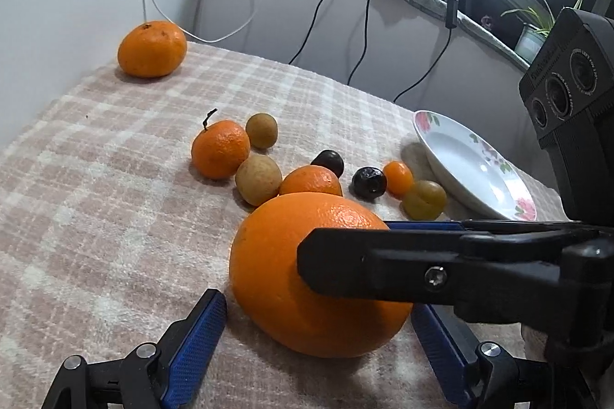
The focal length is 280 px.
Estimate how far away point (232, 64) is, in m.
0.286
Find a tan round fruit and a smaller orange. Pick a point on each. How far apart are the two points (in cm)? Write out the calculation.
Tan round fruit: at (259, 177), depth ≈ 14.6 cm
Smaller orange: at (315, 179), depth ≈ 14.3 cm
Gap across the image ≈ 3.0 cm
Depth gap = 14.6 − 14.3 = 0.3 cm
Straight-line distance = √(gap across the image² + depth gap²) = √(3.0² + 0.3²) = 3.0 cm
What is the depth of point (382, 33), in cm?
44.3
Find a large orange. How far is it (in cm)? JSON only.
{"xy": [310, 323], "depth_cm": 8.6}
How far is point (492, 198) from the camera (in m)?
0.278
